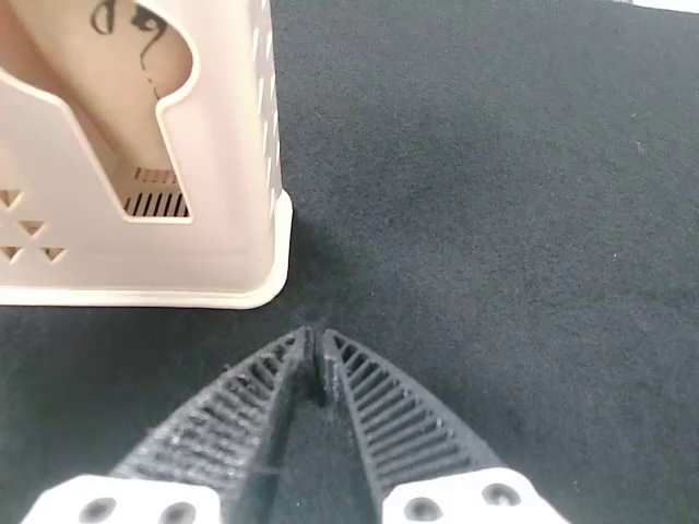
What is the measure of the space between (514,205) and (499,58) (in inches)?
4.77

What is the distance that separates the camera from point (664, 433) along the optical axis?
0.186 m

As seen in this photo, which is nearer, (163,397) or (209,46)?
(209,46)

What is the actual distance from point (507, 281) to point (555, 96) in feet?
0.459

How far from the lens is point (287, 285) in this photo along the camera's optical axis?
21.5 cm

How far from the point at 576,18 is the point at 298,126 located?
0.717 feet

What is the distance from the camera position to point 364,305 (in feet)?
0.692

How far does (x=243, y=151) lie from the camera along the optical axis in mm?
146

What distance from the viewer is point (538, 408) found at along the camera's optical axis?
0.189 metres

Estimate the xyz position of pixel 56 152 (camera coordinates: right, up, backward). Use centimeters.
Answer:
(-8.0, 2.9, -13.8)

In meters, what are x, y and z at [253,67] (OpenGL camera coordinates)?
(-0.023, 0.049, -0.131)

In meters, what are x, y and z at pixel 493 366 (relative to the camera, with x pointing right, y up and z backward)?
(0.060, -0.044, -0.198)

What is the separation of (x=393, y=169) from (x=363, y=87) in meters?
0.067

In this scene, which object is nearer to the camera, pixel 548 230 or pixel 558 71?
pixel 548 230

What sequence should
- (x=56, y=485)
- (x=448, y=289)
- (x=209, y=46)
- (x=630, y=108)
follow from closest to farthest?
(x=209, y=46)
(x=56, y=485)
(x=448, y=289)
(x=630, y=108)

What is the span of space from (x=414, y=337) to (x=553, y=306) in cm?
6.3

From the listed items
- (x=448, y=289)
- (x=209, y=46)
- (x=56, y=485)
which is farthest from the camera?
(x=448, y=289)

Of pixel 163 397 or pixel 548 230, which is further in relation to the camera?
pixel 548 230

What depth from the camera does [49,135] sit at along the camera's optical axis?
0.134m

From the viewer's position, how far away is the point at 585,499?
17.3 centimetres

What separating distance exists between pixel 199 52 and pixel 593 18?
0.329 m

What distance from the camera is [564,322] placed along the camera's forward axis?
0.688 feet

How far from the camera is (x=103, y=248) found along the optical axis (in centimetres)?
17.4
